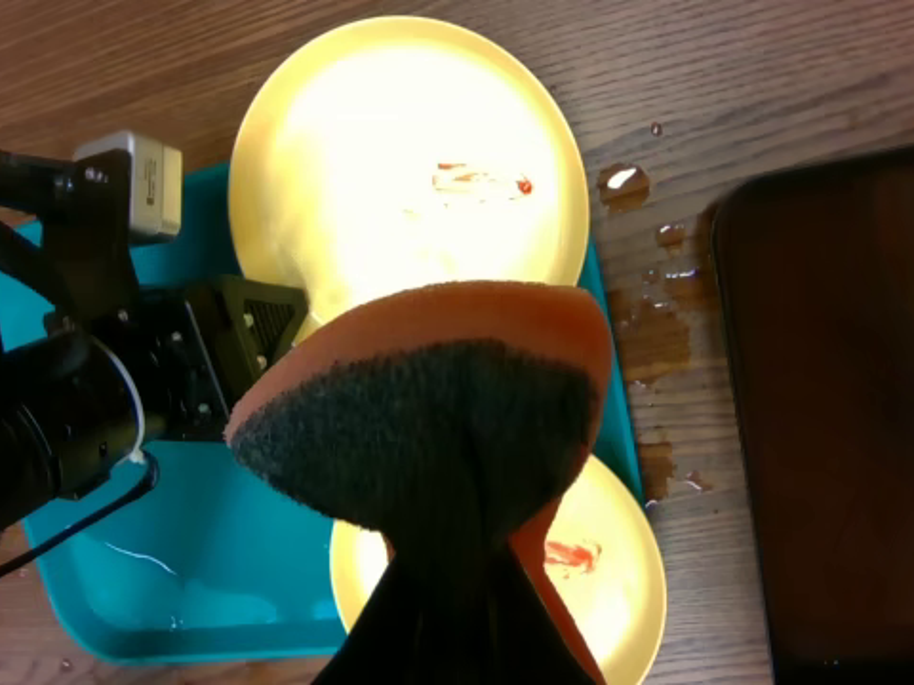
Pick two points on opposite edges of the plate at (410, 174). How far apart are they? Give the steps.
Actual size ≈ 17.4 cm
Opposite edges: (229, 198), (569, 133)
Apparent size = √((569 − 229)² + (198 − 133)²) = 346 px
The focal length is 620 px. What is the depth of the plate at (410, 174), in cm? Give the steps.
Distance from the camera = focal length × actual size ÷ apparent size = 620 × 17.4 ÷ 346 = 31.2 cm
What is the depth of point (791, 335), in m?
0.30
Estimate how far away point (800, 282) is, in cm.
29.8
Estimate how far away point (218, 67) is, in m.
0.35
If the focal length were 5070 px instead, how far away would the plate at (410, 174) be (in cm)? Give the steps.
Distance from the camera = focal length × actual size ÷ apparent size = 5070 × 17.4 ÷ 346 = 255.0 cm
